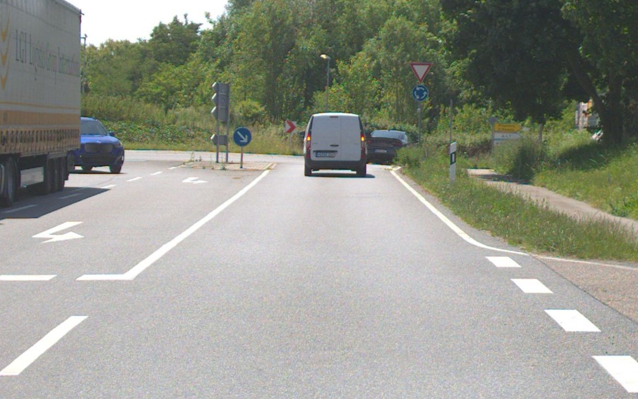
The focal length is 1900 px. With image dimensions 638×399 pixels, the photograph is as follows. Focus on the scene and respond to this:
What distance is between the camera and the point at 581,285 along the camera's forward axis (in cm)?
1709

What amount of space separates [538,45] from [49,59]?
24.5 m

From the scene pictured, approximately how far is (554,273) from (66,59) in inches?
800

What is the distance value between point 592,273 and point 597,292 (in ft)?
6.69

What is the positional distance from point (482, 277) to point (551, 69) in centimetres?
3931

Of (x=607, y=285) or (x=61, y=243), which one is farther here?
(x=61, y=243)

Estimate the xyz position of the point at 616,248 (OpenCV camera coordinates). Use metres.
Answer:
(3.33, 0.54, 21.19)

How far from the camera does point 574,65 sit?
210ft

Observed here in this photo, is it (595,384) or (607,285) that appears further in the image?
(607,285)

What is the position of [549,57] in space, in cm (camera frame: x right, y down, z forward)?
(693, -423, 5687)

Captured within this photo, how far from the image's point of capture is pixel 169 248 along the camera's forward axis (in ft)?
69.3

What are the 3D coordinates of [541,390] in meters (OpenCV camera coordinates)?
(1.24, 1.06, 10.57)

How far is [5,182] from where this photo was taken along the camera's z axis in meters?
30.8

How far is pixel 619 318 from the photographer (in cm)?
1433

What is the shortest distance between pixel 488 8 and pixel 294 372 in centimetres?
4509

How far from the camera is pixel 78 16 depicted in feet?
128

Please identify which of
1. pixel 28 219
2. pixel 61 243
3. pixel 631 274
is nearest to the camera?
pixel 631 274

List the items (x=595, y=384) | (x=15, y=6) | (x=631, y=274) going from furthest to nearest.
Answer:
1. (x=15, y=6)
2. (x=631, y=274)
3. (x=595, y=384)

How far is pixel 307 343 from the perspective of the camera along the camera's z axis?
41.1 feet

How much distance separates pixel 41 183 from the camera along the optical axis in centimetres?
3463

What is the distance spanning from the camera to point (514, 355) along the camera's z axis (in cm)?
1198

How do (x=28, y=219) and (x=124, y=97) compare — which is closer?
(x=28, y=219)

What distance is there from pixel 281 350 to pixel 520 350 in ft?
5.07
